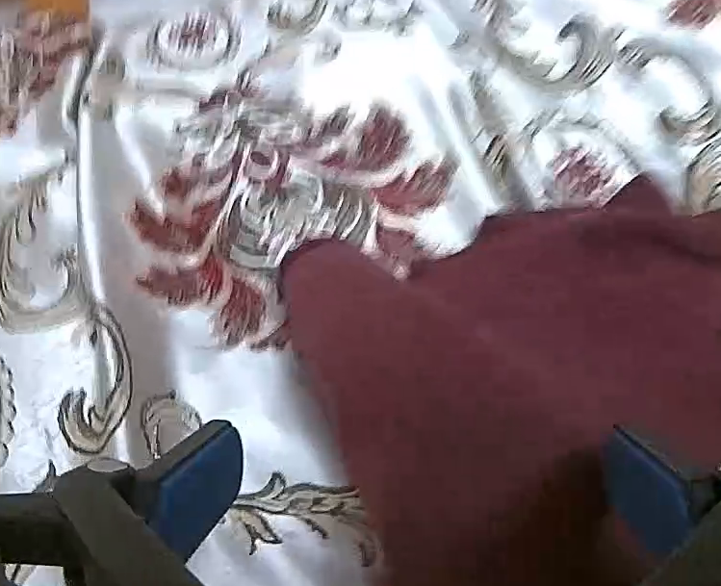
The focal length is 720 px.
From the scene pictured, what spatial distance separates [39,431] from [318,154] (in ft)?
0.602

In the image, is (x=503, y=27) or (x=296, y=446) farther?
(x=503, y=27)

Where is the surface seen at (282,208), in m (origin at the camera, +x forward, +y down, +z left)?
(0.332, -0.039, 0.036)

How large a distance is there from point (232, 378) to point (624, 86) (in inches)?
10.25

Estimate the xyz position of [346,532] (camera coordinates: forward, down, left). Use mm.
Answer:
(241, 83, 6)

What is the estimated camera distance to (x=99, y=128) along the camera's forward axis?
0.367 m

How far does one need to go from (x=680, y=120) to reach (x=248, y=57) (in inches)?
10.12

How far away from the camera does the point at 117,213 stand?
329 millimetres

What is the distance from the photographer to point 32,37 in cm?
43.4

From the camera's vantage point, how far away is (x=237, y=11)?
45.7cm

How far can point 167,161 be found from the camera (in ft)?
1.155

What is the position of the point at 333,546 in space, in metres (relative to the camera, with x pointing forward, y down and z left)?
(0.237, 0.087, 0.010)

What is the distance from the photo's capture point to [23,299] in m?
0.313

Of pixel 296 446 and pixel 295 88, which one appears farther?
pixel 295 88

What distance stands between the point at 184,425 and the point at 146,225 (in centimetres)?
10.6

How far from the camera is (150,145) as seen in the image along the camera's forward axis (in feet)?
1.184

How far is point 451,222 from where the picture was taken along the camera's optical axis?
13.42 inches

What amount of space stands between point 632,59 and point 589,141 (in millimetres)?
58

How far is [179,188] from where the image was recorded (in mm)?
342

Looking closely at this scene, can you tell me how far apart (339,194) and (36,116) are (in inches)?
8.06
